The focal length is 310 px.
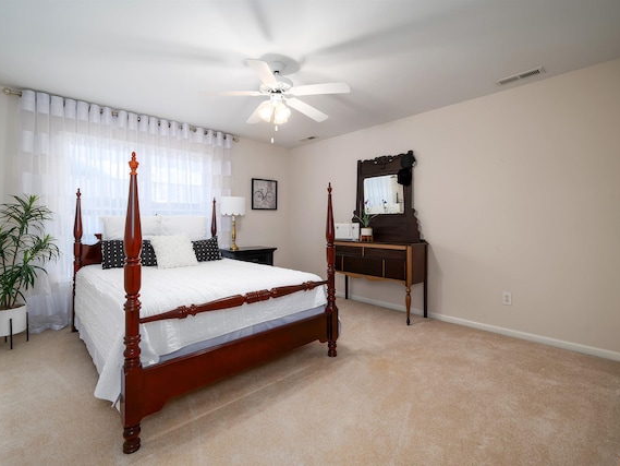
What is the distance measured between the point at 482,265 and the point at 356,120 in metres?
2.27

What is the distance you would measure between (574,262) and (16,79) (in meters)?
5.36

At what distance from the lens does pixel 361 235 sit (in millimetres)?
4110

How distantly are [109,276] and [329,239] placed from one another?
6.21 ft

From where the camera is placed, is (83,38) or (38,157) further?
(38,157)

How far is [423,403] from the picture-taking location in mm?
1967

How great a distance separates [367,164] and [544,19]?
2.40m

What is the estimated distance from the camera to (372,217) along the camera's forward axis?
14.0 feet

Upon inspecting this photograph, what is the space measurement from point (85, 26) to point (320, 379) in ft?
9.64

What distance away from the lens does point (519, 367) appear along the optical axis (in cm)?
248

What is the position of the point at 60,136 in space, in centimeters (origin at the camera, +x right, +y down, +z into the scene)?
(-269, -103, 323)

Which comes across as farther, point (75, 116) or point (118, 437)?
point (75, 116)

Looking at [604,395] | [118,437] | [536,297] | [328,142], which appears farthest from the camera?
[328,142]

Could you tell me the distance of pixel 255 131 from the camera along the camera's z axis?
447cm

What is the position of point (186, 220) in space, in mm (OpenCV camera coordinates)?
(-1508, -148, 3713)

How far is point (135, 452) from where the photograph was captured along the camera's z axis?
59.2 inches

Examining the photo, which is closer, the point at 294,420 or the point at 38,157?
the point at 294,420

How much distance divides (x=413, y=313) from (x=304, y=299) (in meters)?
2.01

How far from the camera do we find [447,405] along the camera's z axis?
1.95 meters

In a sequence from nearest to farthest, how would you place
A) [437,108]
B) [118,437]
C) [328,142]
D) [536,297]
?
[118,437], [536,297], [437,108], [328,142]

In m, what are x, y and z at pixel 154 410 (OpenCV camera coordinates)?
(-0.83, 0.94, 1.61)

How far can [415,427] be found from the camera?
173 centimetres

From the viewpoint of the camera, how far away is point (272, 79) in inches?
88.1
